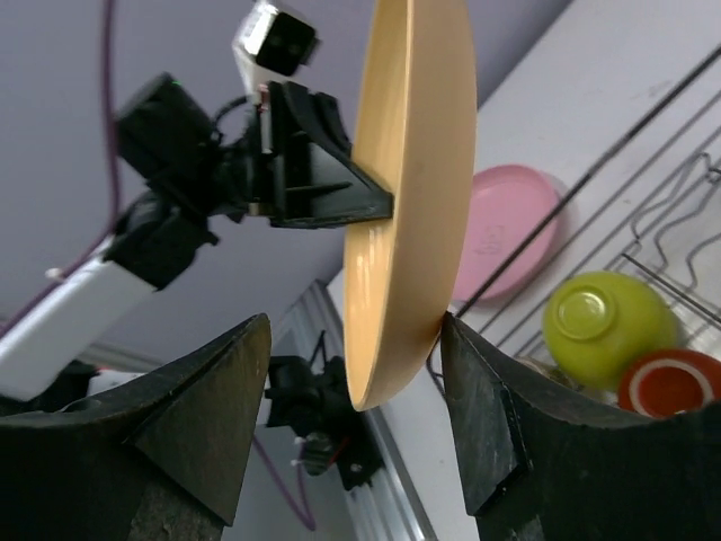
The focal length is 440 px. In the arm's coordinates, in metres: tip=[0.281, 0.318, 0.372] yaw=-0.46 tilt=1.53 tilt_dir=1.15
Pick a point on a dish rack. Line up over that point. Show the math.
Dish rack: at (655, 230)
Going straight down, the gripper lands at: (665, 483)
Gap right in the image ≈ 0.073 m (as if seen from straight overhead; perspective puts the point's pixel left of the landing spot)
Gap up in the image ≈ 0.226 m
Image right, in the arm's axes = (cos(yaw), sin(yaw)) = (cos(-0.46), sin(-0.46)) = (0.896, -0.444)
Image up, in the arm's axes = (-sin(yaw), cos(yaw)) = (0.444, 0.896)
Move = gap right × image right + gap up × image up = 0.073 × (0.896, -0.444) + 0.226 × (0.444, 0.896) = (0.166, 0.170) m
Target = tip + move = (0.281, 0.318) + (0.166, 0.170) = (0.447, 0.488) m
Distance to move = √(0.166² + 0.170²) = 0.238 m
Lined up already (within 0.02 m)? 0.238 ≥ 0.02, so no
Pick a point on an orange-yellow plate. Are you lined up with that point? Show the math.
Orange-yellow plate: at (414, 143)
Going straight down, the gripper lands at: (665, 483)
Gap right in the image ≈ 0.053 m (as if seen from straight overhead; perspective puts the point's pixel left of the landing spot)
Gap up in the image ≈ 0.016 m
Image right, in the arm's axes = (cos(yaw), sin(yaw)) = (cos(-0.46), sin(-0.46)) = (0.896, -0.444)
Image up, in the arm's axes = (-sin(yaw), cos(yaw)) = (0.444, 0.896)
Move = gap right × image right + gap up × image up = 0.053 × (0.896, -0.444) + 0.016 × (0.444, 0.896) = (0.055, -0.009) m
Target = tip + move = (0.281, 0.318) + (0.055, -0.009) = (0.336, 0.309) m
Distance to move = √(0.055² + (-0.009)²) = 0.056 m
Lined up (within 0.02 m)? 0.056 ≥ 0.02, so no
